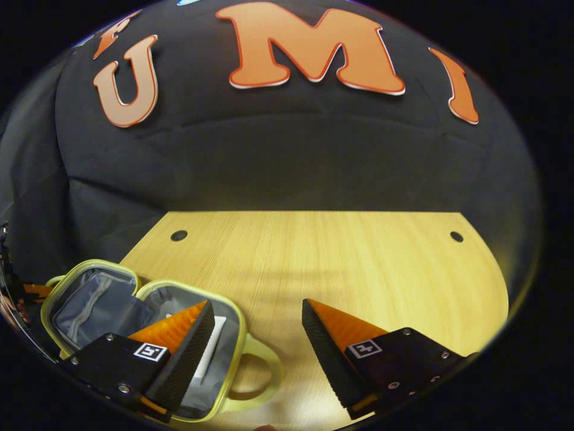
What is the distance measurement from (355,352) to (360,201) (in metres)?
0.520

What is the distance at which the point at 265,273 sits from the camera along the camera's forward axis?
0.384 m

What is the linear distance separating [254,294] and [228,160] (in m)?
0.378

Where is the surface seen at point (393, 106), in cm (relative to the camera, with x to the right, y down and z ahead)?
(25.9, -27.5, 32.2)

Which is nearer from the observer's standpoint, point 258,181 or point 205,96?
point 205,96

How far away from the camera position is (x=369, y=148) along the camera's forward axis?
415mm

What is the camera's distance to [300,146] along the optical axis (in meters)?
0.435

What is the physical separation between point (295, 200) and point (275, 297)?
0.323m

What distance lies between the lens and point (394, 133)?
374 millimetres

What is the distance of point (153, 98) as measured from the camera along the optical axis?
32.4cm

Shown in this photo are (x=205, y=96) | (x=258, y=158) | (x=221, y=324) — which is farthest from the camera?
(x=258, y=158)

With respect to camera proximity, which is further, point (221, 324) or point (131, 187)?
point (131, 187)

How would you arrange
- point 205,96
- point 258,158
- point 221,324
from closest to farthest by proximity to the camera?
point 221,324
point 205,96
point 258,158

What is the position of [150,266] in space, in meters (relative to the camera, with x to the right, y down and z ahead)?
(-0.339, 0.147, 0.381)

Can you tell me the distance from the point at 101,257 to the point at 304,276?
29.04 inches

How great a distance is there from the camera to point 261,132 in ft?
1.357

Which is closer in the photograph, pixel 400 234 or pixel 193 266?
pixel 193 266

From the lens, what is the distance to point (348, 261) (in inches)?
16.28

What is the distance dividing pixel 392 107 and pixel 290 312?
0.526 metres

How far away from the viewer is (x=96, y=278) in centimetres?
26.9

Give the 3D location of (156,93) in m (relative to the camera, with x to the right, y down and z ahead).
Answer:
(-0.313, -0.371, 0.313)

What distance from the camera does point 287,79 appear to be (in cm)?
31.2

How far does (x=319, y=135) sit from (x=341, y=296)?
39.1cm
